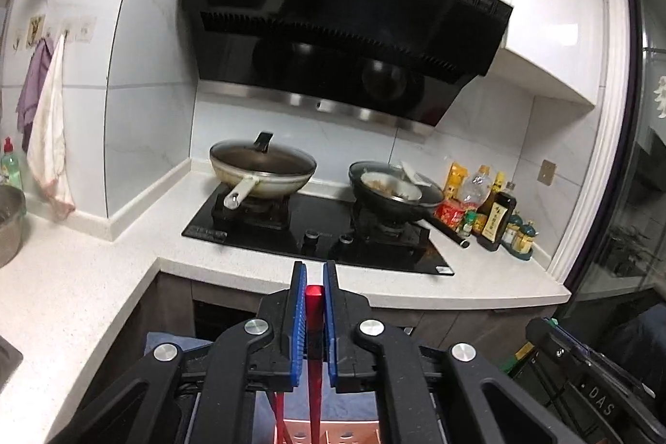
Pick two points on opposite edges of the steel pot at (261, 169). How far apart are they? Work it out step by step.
Real span ≈ 17.5 cm
Edge pixels: (257, 138), (272, 198)
Span in the image = √((272 - 257)² + (198 - 138)²) = 62 px
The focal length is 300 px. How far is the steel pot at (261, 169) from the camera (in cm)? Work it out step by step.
Depth = focal length · real span / span in the image = 300 · 17.5 / 62 = 84.7 cm
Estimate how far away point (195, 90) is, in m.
1.024
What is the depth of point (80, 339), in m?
0.327
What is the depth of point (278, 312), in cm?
9.2
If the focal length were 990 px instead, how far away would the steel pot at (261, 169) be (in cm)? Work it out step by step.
Depth = focal length · real span / span in the image = 990 · 17.5 / 62 = 279.4 cm
